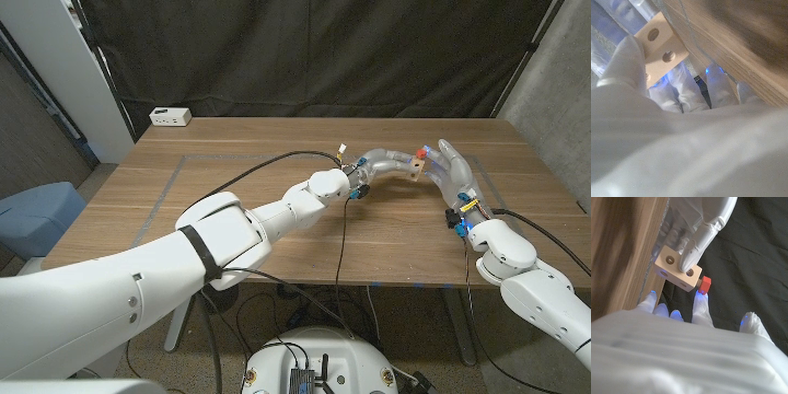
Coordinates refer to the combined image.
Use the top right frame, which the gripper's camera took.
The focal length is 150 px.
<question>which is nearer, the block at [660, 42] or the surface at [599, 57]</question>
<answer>The block at [660, 42].</answer>
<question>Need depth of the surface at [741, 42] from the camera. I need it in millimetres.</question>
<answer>231 millimetres.</answer>
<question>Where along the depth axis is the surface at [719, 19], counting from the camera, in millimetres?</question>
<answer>255 millimetres.</answer>
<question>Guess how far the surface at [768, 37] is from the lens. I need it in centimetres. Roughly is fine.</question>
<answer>18 centimetres.</answer>
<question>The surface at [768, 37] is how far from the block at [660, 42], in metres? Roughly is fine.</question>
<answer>0.13 metres.</answer>
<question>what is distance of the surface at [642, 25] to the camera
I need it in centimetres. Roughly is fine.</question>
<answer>18 centimetres.</answer>
